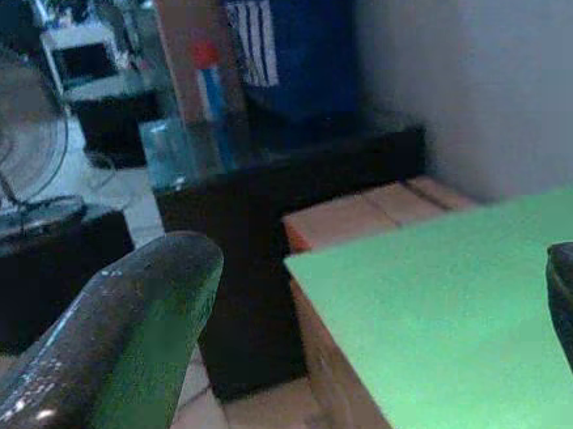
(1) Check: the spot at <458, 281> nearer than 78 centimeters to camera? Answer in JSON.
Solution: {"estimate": true}
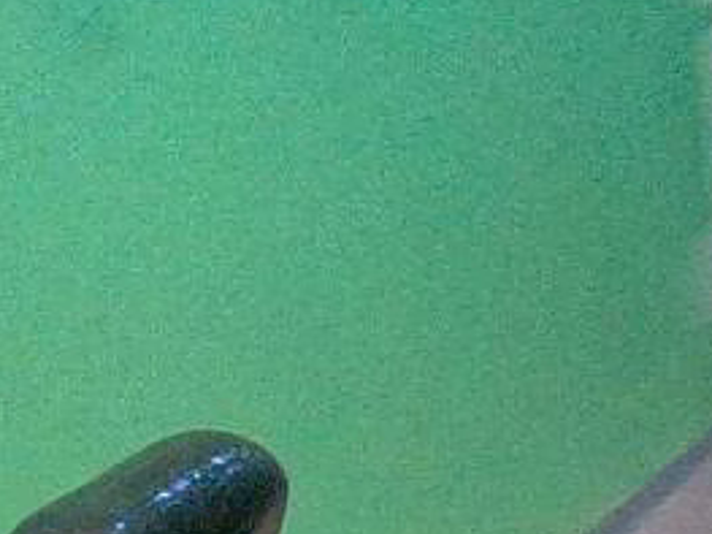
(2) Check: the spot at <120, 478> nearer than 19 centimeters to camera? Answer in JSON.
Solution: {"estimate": true}
